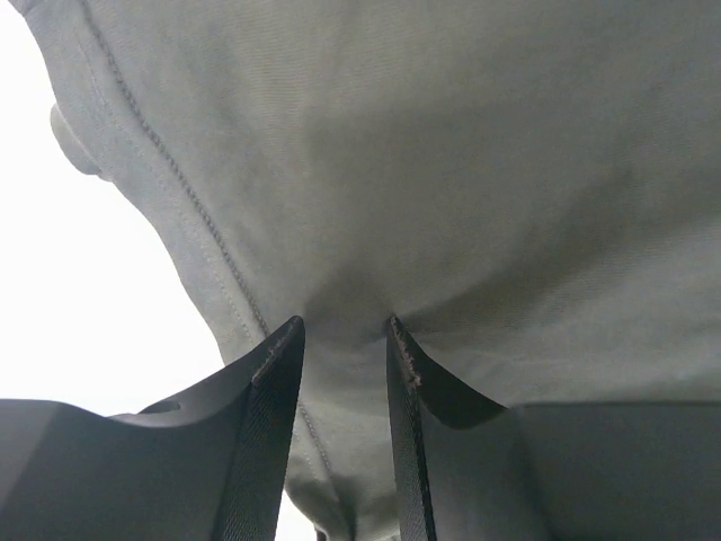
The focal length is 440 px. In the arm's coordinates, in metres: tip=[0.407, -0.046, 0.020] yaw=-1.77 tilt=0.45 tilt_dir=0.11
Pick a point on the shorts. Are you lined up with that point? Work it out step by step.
Shorts: pixel (451, 169)
Where the gripper would land: (342, 324)
Error right in the picture ~ 0.031 m
Error up in the picture ~ 0.054 m
Picture right, in the arm's axes = (cos(yaw), sin(yaw)) = (cos(-1.77), sin(-1.77)) = (-0.198, -0.980)
Picture up, in the arm's axes = (-sin(yaw), cos(yaw)) = (0.980, -0.198)
Move = error right * picture right + error up * picture up = 0.031 * (-0.198, -0.980) + 0.054 * (0.980, -0.198) = (0.047, -0.041) m
Goal = tip + move = (0.407, -0.046) + (0.047, -0.041) = (0.454, -0.087) m
Length of the move = sqrt(0.047**2 + (-0.041)**2) = 0.062 m
Lined up (within 0.02 m)? 0.062 >= 0.02, so no
